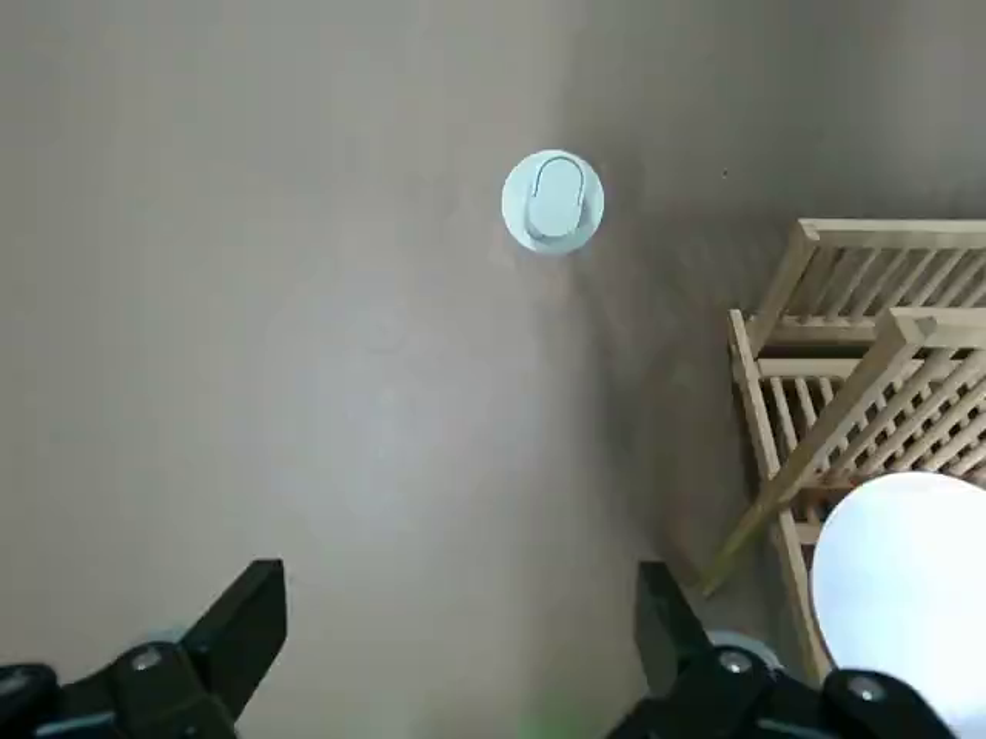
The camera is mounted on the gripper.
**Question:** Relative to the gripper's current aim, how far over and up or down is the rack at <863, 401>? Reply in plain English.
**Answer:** Translate 21.9 centimetres to the right and 1.3 centimetres up.

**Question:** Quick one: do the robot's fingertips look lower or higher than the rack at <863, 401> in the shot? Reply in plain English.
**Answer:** In the shot, the robot's fingertips appear lower than the rack at <863, 401>.

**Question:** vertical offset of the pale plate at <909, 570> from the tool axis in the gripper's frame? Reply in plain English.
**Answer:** Looks like 12.4 centimetres down.

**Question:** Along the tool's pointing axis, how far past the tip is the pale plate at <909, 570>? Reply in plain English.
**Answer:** Still 26.8 centimetres.

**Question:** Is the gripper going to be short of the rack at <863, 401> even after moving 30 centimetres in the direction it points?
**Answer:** no

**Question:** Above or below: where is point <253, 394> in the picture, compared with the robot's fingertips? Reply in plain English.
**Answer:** Point <253, 394> appears above the robot's fingertips in the picture.

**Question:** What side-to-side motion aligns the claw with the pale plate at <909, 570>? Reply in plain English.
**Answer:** 30.6 centimetres to the right to line up with the pale plate at <909, 570>.

